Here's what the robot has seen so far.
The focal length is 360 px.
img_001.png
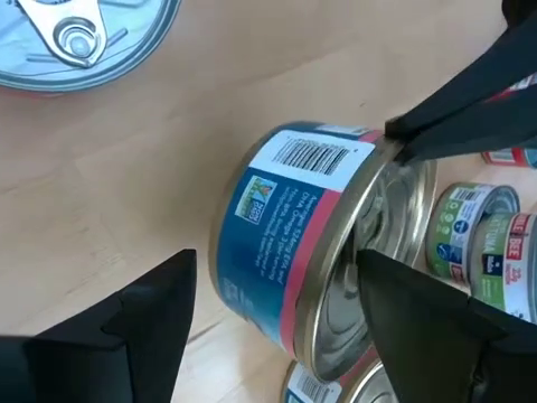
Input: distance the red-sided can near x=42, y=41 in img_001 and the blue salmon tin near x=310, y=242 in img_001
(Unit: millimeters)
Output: about 87 mm
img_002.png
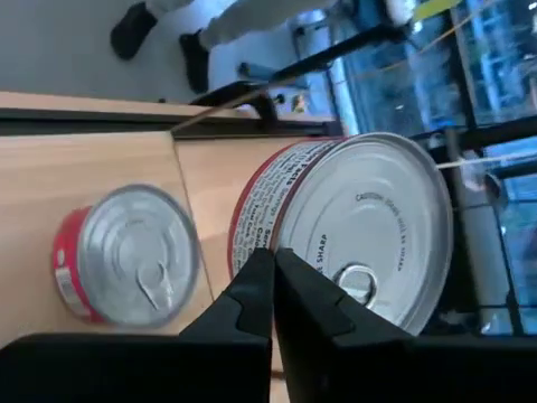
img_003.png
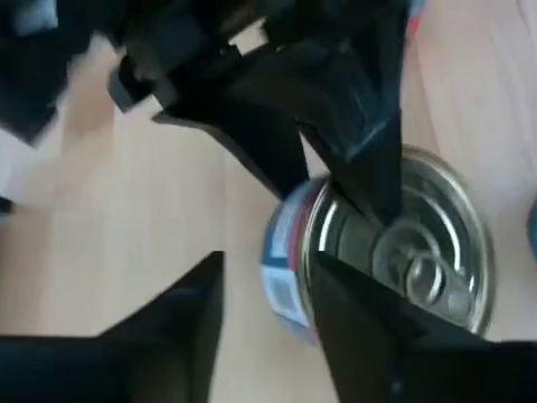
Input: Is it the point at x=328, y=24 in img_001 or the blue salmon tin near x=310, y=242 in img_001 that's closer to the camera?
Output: the blue salmon tin near x=310, y=242 in img_001
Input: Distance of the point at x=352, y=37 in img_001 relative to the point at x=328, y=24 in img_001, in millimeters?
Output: about 20 mm
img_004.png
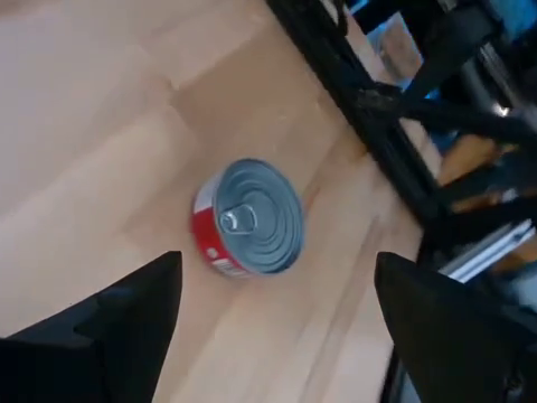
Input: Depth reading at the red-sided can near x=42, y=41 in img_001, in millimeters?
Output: about 90 mm
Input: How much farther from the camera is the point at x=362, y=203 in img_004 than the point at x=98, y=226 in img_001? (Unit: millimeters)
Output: 291 mm
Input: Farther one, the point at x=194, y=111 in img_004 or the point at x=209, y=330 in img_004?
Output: the point at x=194, y=111 in img_004
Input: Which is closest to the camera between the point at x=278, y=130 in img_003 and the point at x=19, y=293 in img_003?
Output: the point at x=278, y=130 in img_003
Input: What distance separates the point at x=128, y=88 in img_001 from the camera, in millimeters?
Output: about 131 mm
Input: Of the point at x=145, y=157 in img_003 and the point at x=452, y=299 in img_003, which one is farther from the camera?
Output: the point at x=145, y=157 in img_003
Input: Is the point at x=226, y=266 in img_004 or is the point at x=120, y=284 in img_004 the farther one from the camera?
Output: the point at x=226, y=266 in img_004
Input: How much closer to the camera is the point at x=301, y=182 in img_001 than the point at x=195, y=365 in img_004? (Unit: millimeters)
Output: 126 mm
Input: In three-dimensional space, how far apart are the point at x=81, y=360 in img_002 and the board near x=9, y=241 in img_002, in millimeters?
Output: about 184 mm
